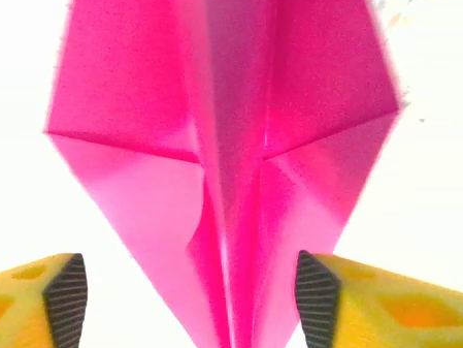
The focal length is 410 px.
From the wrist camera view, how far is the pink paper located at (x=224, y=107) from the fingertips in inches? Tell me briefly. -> Around 1.7 inches, I'd say.
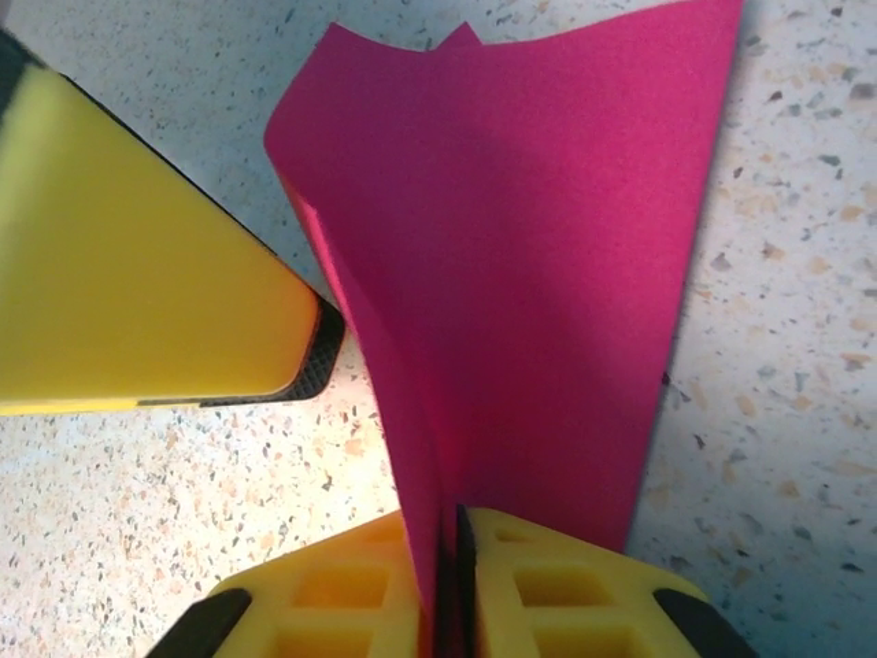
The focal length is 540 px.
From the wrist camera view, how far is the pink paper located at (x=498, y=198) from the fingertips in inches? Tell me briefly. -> Around 2.6 inches, I'd say.
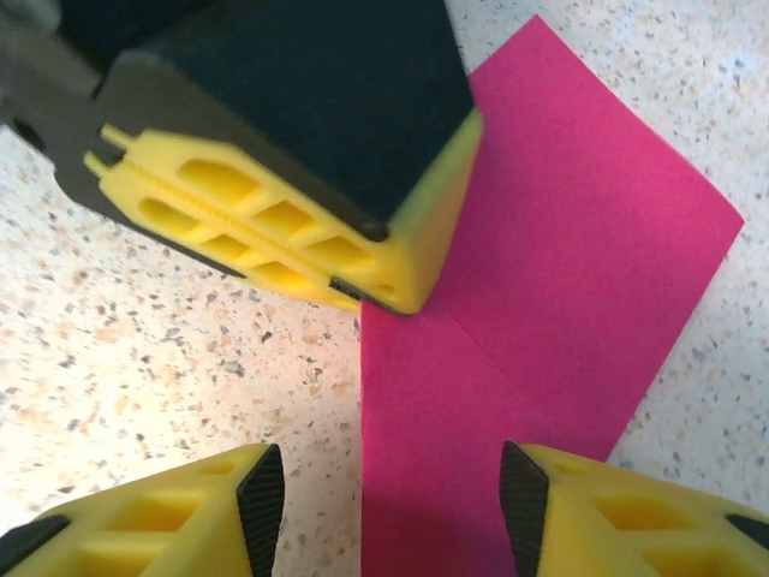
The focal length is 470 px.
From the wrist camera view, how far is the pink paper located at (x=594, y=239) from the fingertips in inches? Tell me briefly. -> Around 4.0 inches, I'd say.
